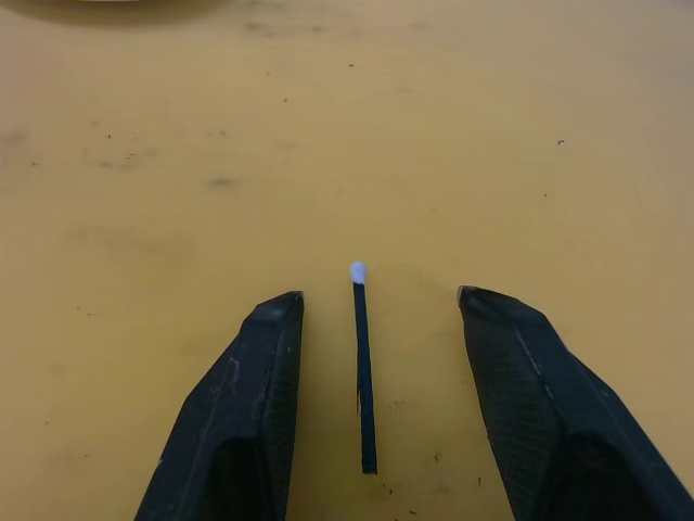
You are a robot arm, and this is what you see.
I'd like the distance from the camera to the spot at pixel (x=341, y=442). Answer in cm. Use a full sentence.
Looking through the camera, the spot at pixel (x=341, y=442) is about 8.1 centimeters away.
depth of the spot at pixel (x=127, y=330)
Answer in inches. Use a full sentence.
Along the camera's viewing axis, the spot at pixel (x=127, y=330) is 3.5 inches out.
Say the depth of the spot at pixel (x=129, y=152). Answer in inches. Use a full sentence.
The distance between the lens and the spot at pixel (x=129, y=152) is 4.8 inches.
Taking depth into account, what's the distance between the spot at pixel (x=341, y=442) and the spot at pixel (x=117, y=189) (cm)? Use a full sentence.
As the crow flies, the spot at pixel (x=341, y=442) to the spot at pixel (x=117, y=189) is 8.8 centimeters.
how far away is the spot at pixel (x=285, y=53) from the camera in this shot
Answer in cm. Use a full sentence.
The distance between the lens and the spot at pixel (x=285, y=53) is 16.7 centimeters.
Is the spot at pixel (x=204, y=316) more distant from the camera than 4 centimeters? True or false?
true
